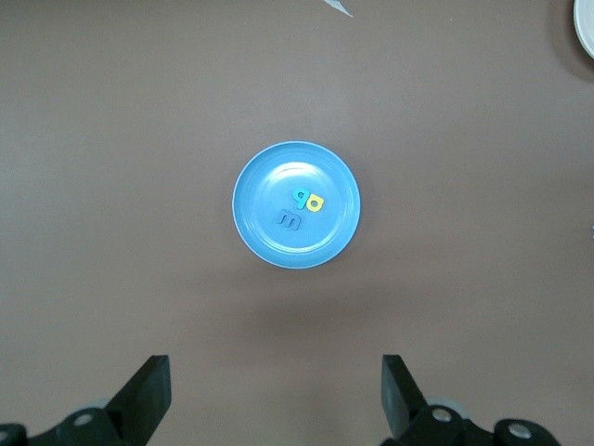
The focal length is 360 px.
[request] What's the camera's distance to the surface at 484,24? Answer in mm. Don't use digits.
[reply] Five hundred thirty-two millimetres.
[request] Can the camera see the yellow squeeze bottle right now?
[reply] No.
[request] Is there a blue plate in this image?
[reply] Yes.
